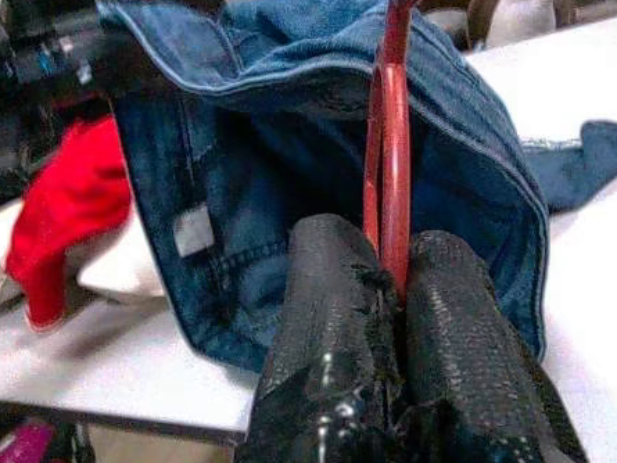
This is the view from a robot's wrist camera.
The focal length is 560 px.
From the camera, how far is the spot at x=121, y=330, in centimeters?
Approximately 45.8 centimeters
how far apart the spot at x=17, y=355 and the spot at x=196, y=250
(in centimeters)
Approximately 27.6 centimeters
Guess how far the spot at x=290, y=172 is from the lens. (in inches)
Approximately 11.6 inches
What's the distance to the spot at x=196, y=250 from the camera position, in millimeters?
Approximately 316 millimeters
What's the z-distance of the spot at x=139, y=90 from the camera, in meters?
Approximately 0.273 meters
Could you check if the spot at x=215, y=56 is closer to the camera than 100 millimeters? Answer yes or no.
No
